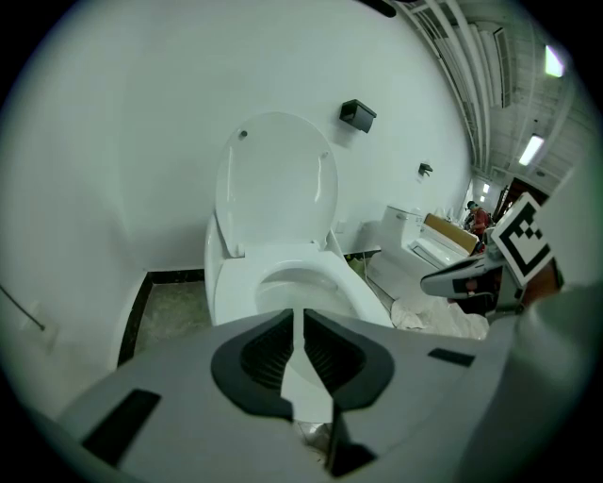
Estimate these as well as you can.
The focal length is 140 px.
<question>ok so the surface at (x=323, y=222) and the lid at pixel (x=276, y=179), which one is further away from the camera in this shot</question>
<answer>surface at (x=323, y=222)</answer>
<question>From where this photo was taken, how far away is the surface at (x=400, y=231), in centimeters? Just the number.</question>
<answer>81.9</answer>
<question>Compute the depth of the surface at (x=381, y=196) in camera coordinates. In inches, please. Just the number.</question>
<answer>41.2</answer>
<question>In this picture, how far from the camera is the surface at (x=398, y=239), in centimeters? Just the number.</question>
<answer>84.1</answer>
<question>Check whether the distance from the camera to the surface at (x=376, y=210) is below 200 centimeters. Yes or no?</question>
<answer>yes</answer>
